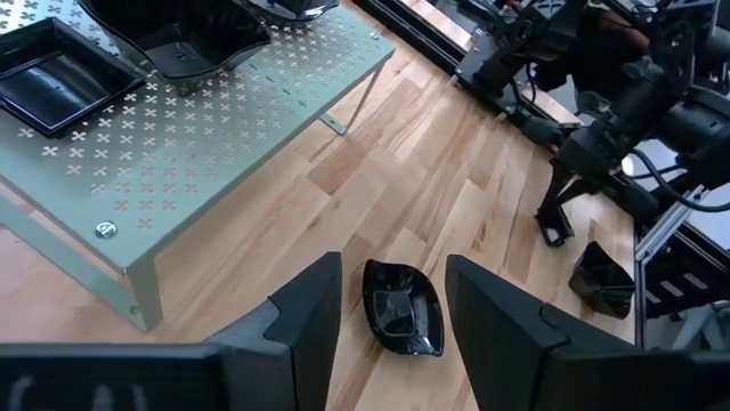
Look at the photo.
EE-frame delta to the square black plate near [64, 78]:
18.4 cm left, 5.4 cm up, 12.5 cm forward
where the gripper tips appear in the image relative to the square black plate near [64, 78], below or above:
below
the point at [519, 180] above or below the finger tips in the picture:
above
